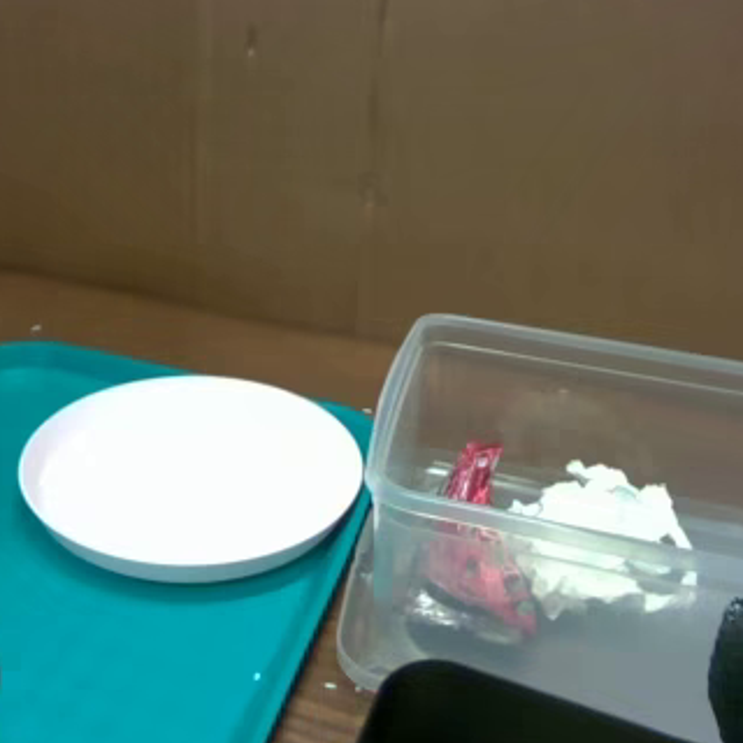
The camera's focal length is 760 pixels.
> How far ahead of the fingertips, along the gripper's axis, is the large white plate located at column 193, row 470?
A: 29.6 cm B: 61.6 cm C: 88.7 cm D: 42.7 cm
A
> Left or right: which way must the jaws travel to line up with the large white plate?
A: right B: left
B
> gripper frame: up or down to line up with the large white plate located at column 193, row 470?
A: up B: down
B
